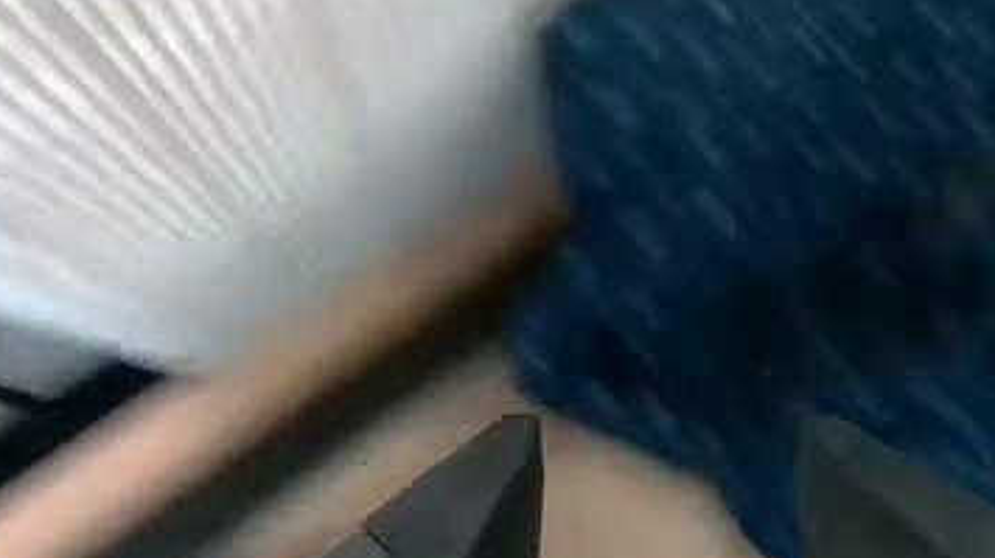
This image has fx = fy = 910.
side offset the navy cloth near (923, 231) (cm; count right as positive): 7.9
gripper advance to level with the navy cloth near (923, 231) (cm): 14.5
